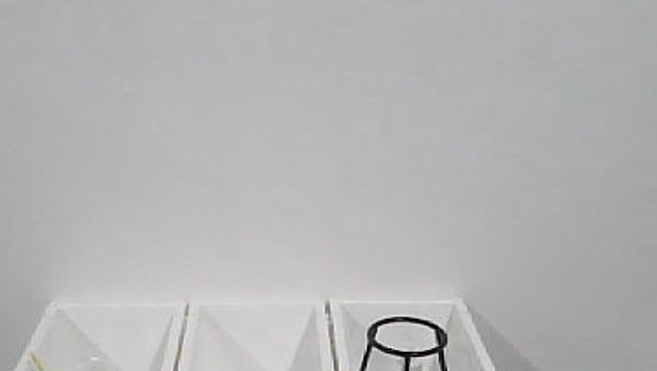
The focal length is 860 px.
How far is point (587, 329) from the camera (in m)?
1.01
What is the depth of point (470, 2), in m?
0.86
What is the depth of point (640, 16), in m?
0.87
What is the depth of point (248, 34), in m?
0.86
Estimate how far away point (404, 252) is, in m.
0.96
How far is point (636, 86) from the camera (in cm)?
90.4
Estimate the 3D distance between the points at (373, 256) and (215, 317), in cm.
19.0
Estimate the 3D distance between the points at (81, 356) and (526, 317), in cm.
51.5
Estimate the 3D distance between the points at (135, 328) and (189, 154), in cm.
20.6
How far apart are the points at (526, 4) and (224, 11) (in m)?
0.30
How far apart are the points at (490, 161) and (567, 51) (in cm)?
13.3
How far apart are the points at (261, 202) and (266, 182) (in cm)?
2.3
